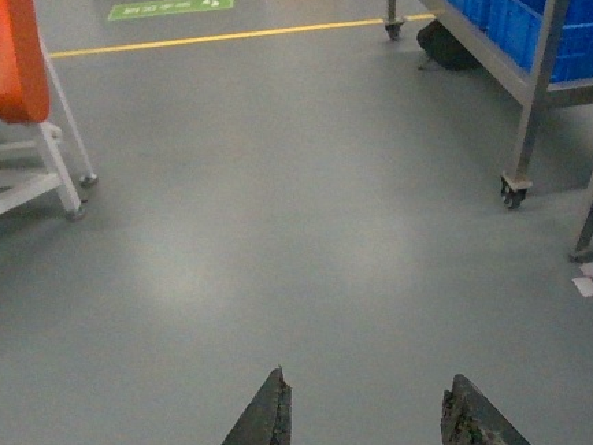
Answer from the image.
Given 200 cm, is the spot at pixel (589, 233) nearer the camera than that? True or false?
true
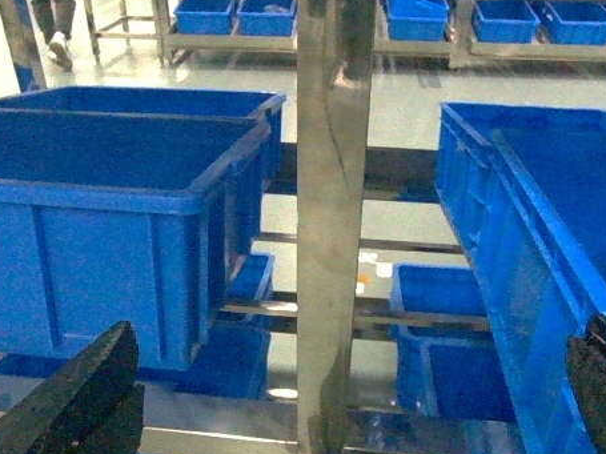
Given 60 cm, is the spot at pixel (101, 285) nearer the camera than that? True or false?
true
